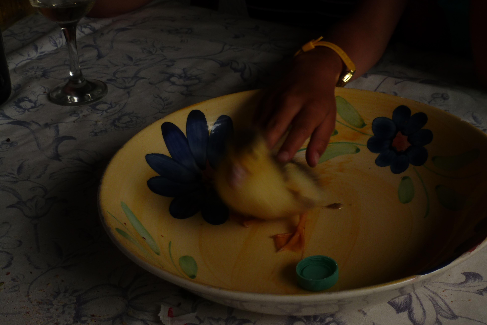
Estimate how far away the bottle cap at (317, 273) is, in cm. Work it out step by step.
Endpoints: (296, 272), (338, 272)
True span ~ 3.1 cm
Span in the image = 338 - 296 = 42 px
Focal length ~ 810 px
Distance = focal length * true span / span in the image = 810 * 3.1 / 42 = 59.8 cm
